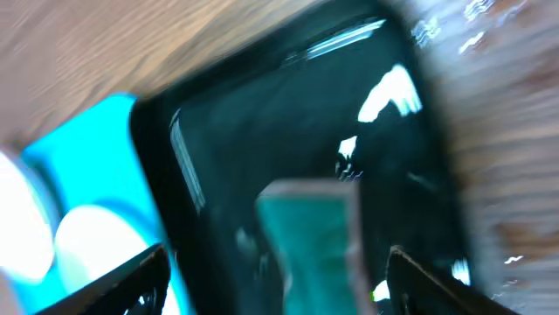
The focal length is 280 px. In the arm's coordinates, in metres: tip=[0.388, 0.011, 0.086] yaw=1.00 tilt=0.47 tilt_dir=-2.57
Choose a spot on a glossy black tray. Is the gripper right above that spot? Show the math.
Glossy black tray: pixel (309, 108)
Going straight down, the gripper lands at: (333, 187)
Error right in the image ≈ -0.020 m
Error up in the image ≈ 0.044 m
Image right, in the arm's axes = (cos(yaw), sin(yaw)) = (cos(1.00), sin(1.00)) = (0.540, 0.841)
Image up, in the arm's axes = (-sin(yaw), cos(yaw)) = (-0.841, 0.540)
Move = error right × image right + error up × image up = -0.020 × (0.540, 0.841) + 0.044 × (-0.841, 0.540) = (-0.048, 0.007) m
Target = tip + move = (0.388, 0.011) + (-0.048, 0.007) = (0.340, 0.018) m
Distance to move = √((-0.048)² + 0.007²) = 0.049 m
Lined up (within 0.02 m)? 0.049 ≥ 0.02, so no
